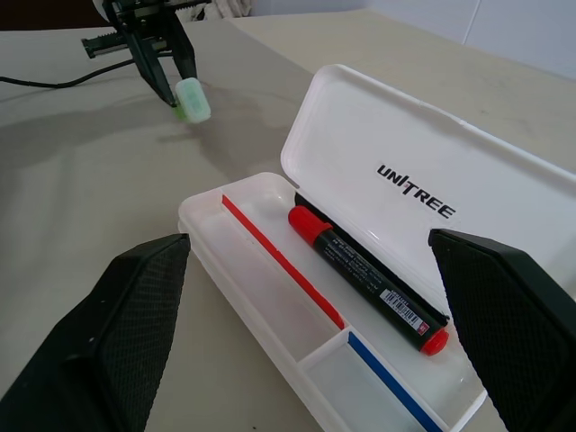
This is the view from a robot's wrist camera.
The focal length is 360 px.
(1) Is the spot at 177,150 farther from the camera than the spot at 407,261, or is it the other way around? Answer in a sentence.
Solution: Of the two, the spot at 177,150 and the spot at 407,261, the farther is the spot at 177,150.
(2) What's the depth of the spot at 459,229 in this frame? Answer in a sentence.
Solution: The distance between the lens and the spot at 459,229 is 18.3 centimetres.
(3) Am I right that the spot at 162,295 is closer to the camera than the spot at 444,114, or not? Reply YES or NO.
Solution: YES
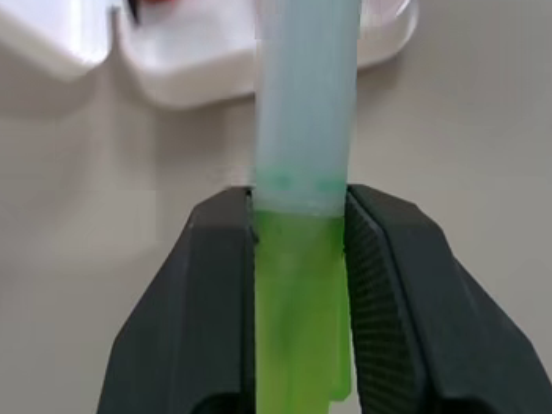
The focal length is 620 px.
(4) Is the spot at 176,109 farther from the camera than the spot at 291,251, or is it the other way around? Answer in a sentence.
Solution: Of the two, the spot at 176,109 and the spot at 291,251, the farther is the spot at 176,109.
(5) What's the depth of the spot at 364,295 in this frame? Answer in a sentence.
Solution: The distance between the lens and the spot at 364,295 is 8.4 centimetres.
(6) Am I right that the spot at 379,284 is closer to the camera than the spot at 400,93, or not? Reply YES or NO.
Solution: YES
